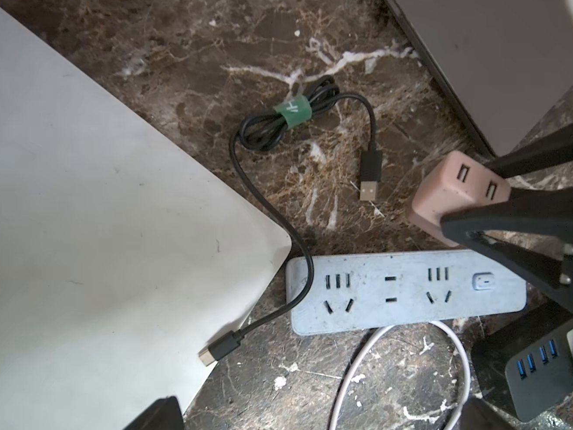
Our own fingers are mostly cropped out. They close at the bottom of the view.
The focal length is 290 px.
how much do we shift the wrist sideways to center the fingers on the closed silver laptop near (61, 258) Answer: left 13.5cm
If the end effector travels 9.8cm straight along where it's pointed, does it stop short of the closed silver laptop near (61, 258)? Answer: nope
